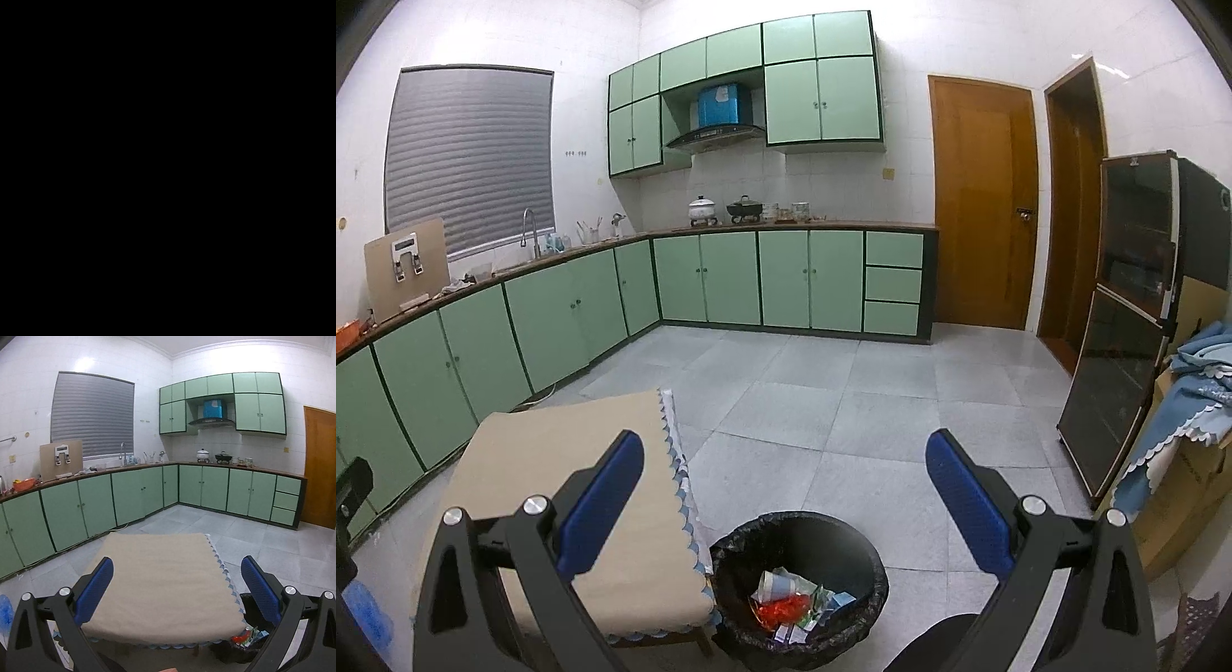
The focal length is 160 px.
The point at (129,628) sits 1.1 ft from the camera.
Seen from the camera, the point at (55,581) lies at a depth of 3.3 ft.
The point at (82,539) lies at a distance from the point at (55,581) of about 2.1 ft.
